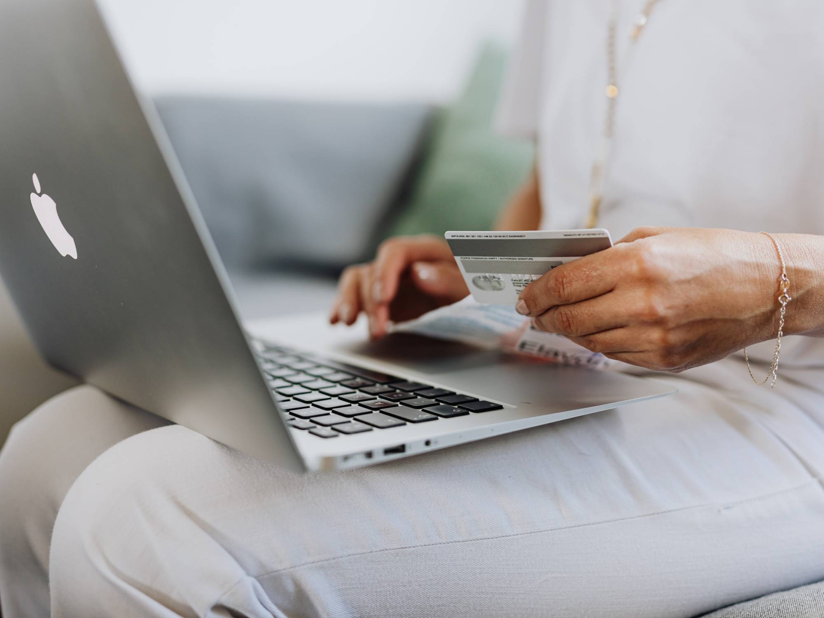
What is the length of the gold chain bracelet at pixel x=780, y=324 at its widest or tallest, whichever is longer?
7.4 cm

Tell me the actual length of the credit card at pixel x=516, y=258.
7.7 cm

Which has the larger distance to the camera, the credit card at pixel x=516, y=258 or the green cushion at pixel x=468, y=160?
the green cushion

